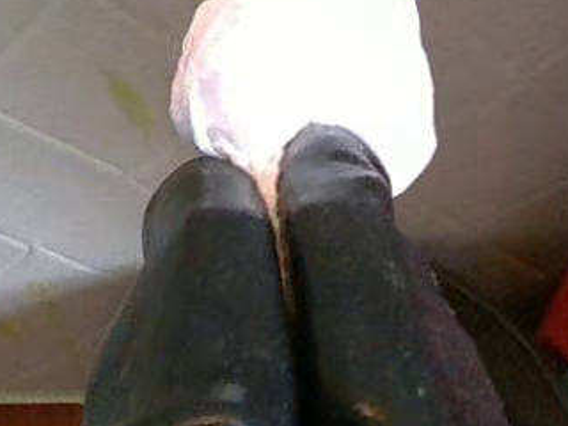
Distance from the spot at pixel (23, 55) to the spot at pixel (515, 91), in cm? Tell me briefly. ~24.1 cm
Work out which of the spot at pixel (483, 252) and the spot at pixel (515, 91) is closer to the camera. Tell me briefly. The spot at pixel (515, 91), it seems.
What distance separates the spot at pixel (313, 16) from the spot at pixel (483, 252), in cm? Tell me briefly. ~38.5 cm
Need the closer of the spot at pixel (313, 16) and the spot at pixel (544, 110) to the camera. Tell me briefly. That would be the spot at pixel (313, 16).
